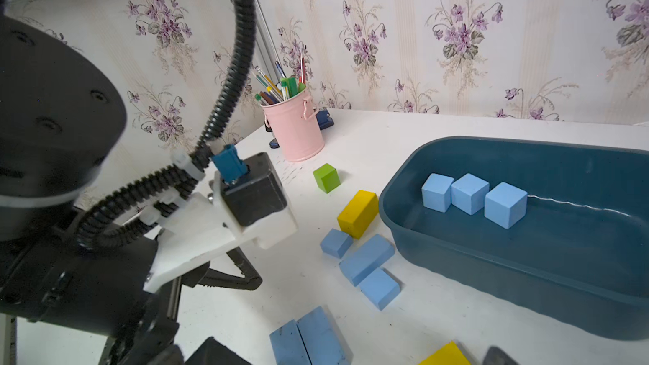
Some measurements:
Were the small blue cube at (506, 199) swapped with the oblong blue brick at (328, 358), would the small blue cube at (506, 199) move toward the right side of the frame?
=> no
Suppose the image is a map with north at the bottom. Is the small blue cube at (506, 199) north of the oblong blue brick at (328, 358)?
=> no
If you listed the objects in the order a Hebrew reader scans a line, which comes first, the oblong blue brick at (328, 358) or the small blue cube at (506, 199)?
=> the small blue cube
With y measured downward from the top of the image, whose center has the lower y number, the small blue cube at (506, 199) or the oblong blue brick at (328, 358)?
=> the small blue cube
